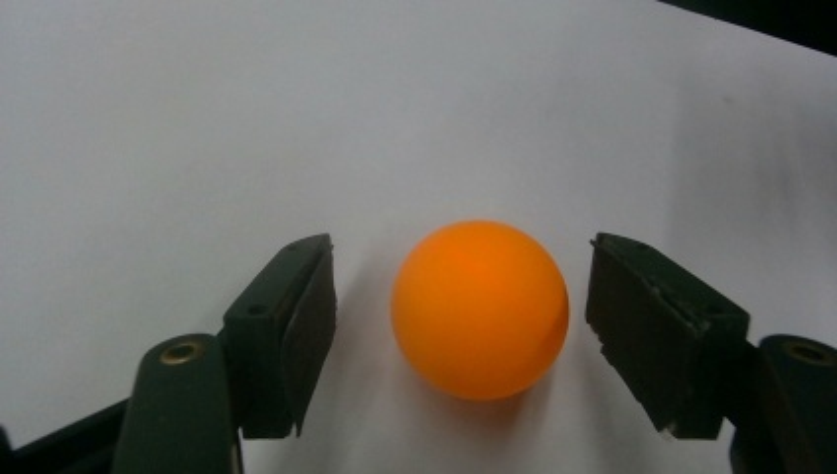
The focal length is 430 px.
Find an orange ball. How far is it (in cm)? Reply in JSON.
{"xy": [480, 307], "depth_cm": 8.2}
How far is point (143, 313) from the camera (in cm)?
11.1
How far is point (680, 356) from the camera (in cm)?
6.7
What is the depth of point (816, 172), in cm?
17.7
